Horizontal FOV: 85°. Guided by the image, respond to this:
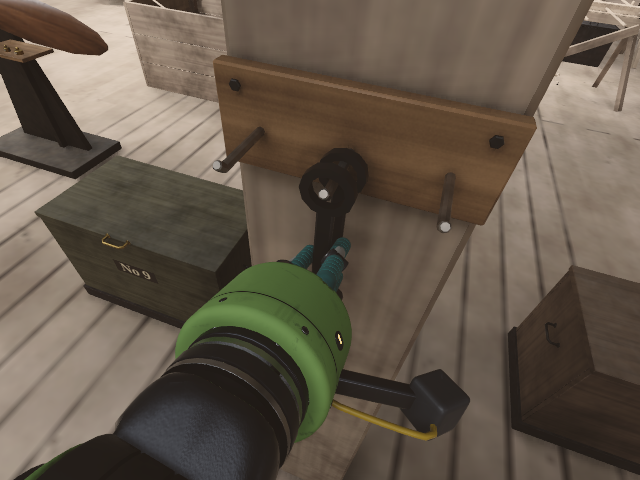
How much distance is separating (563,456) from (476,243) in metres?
1.174

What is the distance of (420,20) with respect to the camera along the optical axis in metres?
0.221

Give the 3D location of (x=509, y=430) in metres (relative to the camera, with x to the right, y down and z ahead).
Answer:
(0.781, 0.785, 1.434)

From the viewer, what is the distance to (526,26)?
206 mm

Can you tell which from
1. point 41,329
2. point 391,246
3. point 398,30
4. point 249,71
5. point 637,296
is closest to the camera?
point 398,30

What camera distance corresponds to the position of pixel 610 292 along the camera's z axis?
1.272 meters

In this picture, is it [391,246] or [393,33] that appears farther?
[391,246]

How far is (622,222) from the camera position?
2.448m

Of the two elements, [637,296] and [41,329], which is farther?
[41,329]

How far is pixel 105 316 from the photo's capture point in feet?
5.509

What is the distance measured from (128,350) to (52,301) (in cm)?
51.9

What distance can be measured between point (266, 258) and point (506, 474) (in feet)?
4.786

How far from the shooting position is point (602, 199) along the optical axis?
8.621ft

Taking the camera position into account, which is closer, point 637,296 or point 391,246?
point 391,246

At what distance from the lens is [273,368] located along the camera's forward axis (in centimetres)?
14.4

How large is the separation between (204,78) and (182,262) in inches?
101.71

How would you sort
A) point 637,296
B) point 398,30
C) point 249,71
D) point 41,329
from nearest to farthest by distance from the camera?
point 398,30 → point 249,71 → point 637,296 → point 41,329

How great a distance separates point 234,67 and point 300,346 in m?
0.221

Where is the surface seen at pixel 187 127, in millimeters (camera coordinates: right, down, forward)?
(-1134, -963, 2979)

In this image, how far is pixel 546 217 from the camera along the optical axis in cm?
243.2

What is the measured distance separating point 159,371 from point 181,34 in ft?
9.266

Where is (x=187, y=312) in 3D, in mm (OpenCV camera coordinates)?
(-583, 319, 1531)

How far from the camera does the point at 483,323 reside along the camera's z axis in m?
1.789
